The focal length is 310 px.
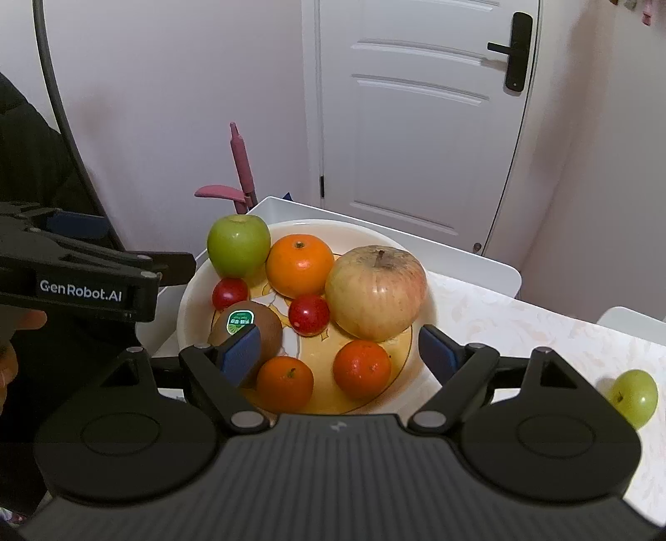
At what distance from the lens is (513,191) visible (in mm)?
1009

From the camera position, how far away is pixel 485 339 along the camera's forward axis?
9.31 inches

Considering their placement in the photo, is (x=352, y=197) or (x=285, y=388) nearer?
(x=285, y=388)

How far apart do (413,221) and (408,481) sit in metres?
1.327

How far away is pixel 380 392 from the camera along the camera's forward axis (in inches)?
7.54

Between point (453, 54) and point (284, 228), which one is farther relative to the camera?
point (453, 54)

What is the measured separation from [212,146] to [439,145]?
2.555ft

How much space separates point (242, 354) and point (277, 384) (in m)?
0.077

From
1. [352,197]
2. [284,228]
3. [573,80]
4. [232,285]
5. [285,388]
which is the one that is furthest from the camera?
[352,197]

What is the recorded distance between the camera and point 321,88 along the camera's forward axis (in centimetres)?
109.3

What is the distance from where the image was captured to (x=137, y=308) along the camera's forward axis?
100 mm

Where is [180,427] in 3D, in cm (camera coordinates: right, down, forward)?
(-3.2, 3.4, 5.0)

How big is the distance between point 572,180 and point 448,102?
0.499 metres

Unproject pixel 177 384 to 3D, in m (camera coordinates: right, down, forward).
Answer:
(-0.050, 0.040, 0.083)

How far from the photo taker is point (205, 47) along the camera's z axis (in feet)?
2.048

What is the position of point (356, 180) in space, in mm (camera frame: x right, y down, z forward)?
(88, -330, 1307)

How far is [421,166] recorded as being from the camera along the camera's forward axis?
113.1cm

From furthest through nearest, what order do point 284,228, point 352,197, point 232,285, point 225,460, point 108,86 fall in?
point 352,197, point 108,86, point 284,228, point 232,285, point 225,460

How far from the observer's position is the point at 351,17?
85.6cm

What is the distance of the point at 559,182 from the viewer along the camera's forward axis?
881mm

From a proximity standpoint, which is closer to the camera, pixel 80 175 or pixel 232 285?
pixel 232 285

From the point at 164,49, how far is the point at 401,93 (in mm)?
790

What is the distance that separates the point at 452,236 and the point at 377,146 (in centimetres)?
49.5
